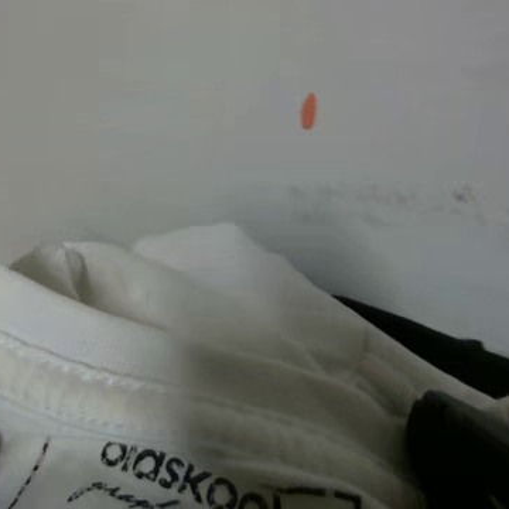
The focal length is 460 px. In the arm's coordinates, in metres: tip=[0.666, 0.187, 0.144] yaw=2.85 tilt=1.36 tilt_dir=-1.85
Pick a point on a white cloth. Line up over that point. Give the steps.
White cloth: pixel (159, 365)
Spot straight below the gripper: (188, 417)
Error right in the image ≈ -0.006 m
Error up in the image ≈ 0.006 m
Image right, in the arm's axes = (cos(yaw), sin(yaw)) = (cos(2.85), sin(2.85)) = (-0.958, 0.287)
Image up, in the arm's axes = (-sin(yaw), cos(yaw)) = (-0.287, -0.958)
Move = error right × image right + error up × image up = -0.006 × (-0.958, 0.287) + 0.006 × (-0.287, -0.958) = (0.004, -0.007) m
Target = tip + move = (0.666, 0.187) + (0.004, -0.007) = (0.670, 0.180) m
Distance to move = √(0.004² + (-0.007)²) = 0.008 m
Lined up already (within 0.02 m)? 0.008 < 0.02, so yes
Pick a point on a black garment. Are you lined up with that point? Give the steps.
Black garment: pixel (495, 375)
Spot straight below the gripper: (188, 417)
Error right in the image ≈ 0.105 m
Error up in the image ≈ 0.045 m
Image right, in the arm's axes = (cos(yaw), sin(yaw)) = (cos(2.85), sin(2.85)) = (-0.958, 0.287)
Image up, in the arm's axes = (-sin(yaw), cos(yaw)) = (-0.287, -0.958)
Move = error right × image right + error up × image up = 0.105 × (-0.958, 0.287) + 0.045 × (-0.287, -0.958) = (-0.114, -0.013) m
Target = tip + move = (0.666, 0.187) + (-0.114, -0.013) = (0.552, 0.174) m
Distance to move = √((-0.114)² + (-0.013)²) = 0.115 m
Lined up (within 0.02 m)? 0.115 ≥ 0.02, so no
